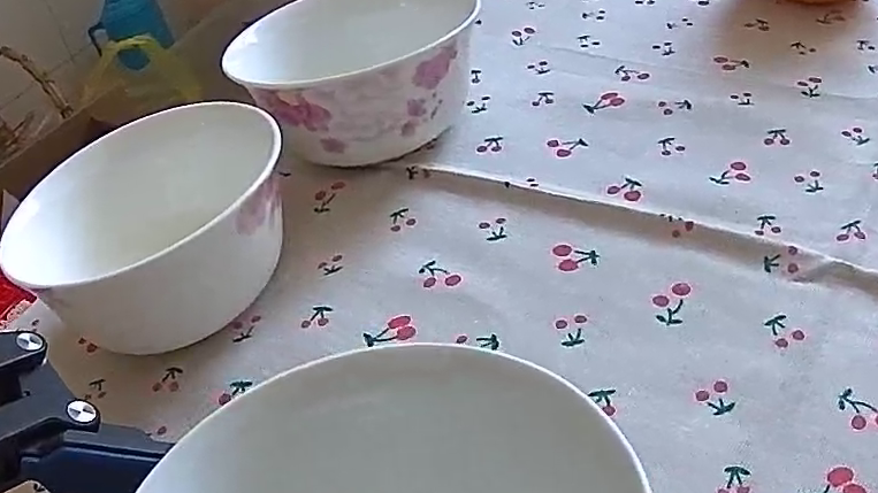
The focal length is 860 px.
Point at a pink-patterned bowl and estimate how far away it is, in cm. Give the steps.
Position in the image: (395, 68)
Endpoints: (258, 105), (467, 42)
Size in pixels = sqrt((467 - 258)^2 + (105 - 42)^2) = 218 px
Physical size: about 8.6 cm
Depth = focal length * physical size / size in pixels = 860 * 8.6 / 218 = 33.9 cm
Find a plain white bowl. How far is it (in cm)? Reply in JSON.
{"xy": [152, 280], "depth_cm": 25.7}
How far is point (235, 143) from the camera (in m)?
0.318
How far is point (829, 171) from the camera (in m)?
0.302
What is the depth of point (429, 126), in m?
0.343
